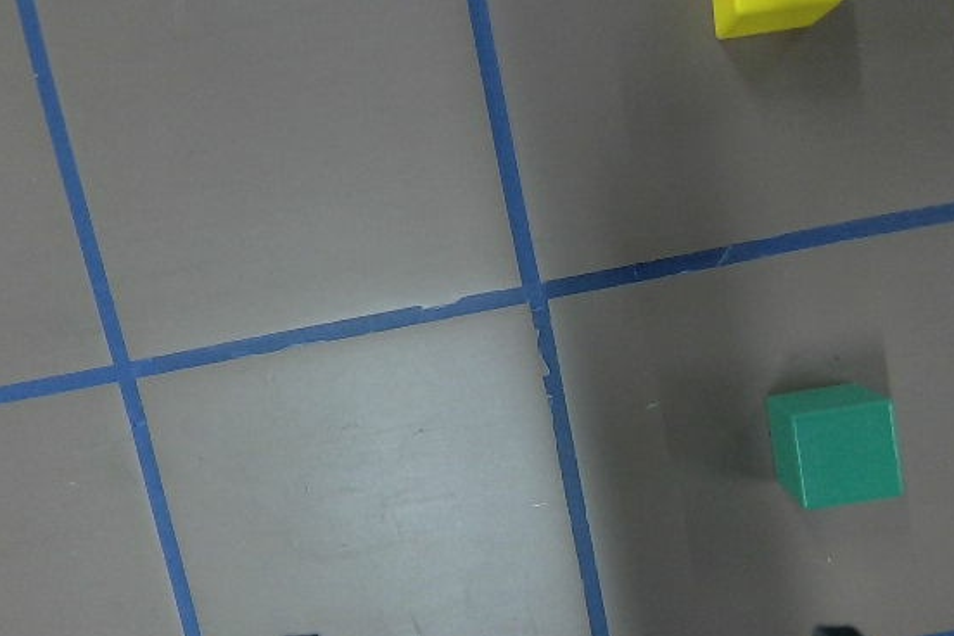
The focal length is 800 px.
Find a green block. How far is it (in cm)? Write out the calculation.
Location: (833, 434)
Edge pixels: (775, 454), (895, 437)
Span in the image = √((895 - 775)² + (454 - 437)²) = 121 px
Actual span ≈ 5.8 cm
Distance = focal length × actual span / span in the image = 800 × 5.8 / 121 = 38.3 cm
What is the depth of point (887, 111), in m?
0.411
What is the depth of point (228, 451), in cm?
46.1
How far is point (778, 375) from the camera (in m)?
0.435
